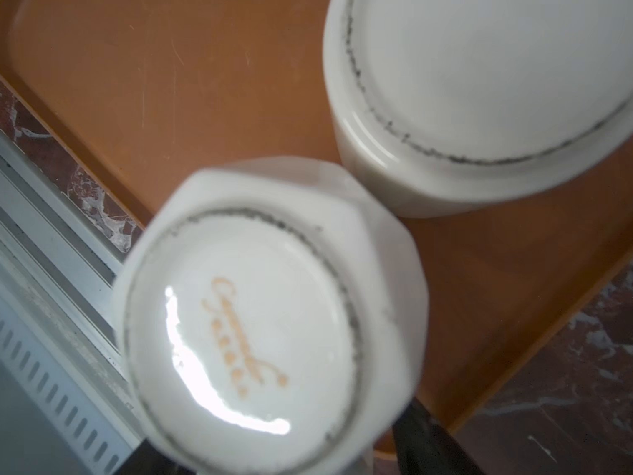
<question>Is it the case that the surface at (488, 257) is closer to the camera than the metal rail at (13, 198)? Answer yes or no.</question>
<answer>Yes.</answer>
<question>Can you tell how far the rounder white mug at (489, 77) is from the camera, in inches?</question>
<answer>2.8in.</answer>
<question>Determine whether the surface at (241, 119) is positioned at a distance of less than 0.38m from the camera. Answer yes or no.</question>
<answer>Yes.</answer>
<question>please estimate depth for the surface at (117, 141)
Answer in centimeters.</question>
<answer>18.0cm.</answer>
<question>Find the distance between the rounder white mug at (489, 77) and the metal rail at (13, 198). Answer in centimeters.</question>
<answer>30.1cm.</answer>
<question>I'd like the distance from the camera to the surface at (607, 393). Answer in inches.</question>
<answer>5.6in.</answer>
